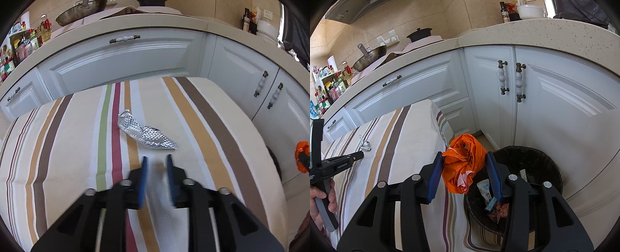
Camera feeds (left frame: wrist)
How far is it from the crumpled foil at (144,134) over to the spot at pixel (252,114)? 0.497 m
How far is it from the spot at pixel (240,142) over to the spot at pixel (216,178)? 0.074 m
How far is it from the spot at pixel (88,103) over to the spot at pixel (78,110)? 0.027 m
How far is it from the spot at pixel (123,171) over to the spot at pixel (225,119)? 0.173 m
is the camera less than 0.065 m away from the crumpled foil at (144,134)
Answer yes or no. No
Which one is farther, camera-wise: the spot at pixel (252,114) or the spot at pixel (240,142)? The spot at pixel (252,114)
